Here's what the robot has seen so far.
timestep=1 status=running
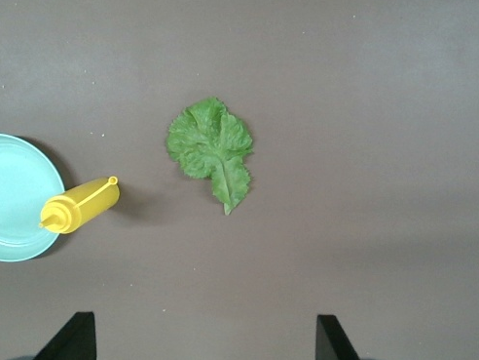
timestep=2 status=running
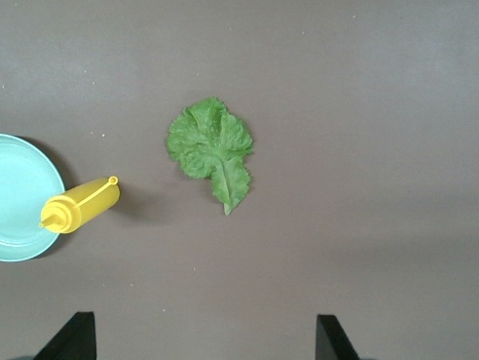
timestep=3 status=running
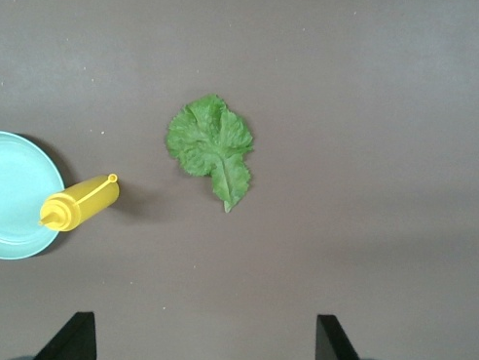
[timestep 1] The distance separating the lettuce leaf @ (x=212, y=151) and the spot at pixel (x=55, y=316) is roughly 15 inches.
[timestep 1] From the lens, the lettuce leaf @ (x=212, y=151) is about 22 inches away.
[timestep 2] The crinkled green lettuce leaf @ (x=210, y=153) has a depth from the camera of 22 inches.
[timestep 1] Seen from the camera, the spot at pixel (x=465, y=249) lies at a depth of 23 inches.
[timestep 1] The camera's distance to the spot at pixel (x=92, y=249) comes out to 23 inches.
